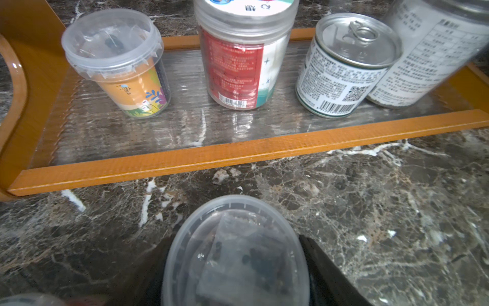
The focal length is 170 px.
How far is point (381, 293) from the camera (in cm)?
13.3
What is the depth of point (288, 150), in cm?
16.0
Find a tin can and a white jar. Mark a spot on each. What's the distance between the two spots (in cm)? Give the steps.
Tin can: at (343, 66), depth ≈ 14.4 cm
White jar: at (434, 53), depth ≈ 14.5 cm
Difference across the image ≈ 7.9 cm
Depth difference = 14.5 − 14.4 = 0.1 cm
Distance = √(difference across the image² + depth difference²) = √(7.9² + 0.1²) = 7.9 cm
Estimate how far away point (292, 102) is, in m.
0.211
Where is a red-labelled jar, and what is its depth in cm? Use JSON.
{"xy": [238, 58], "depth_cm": 14.0}
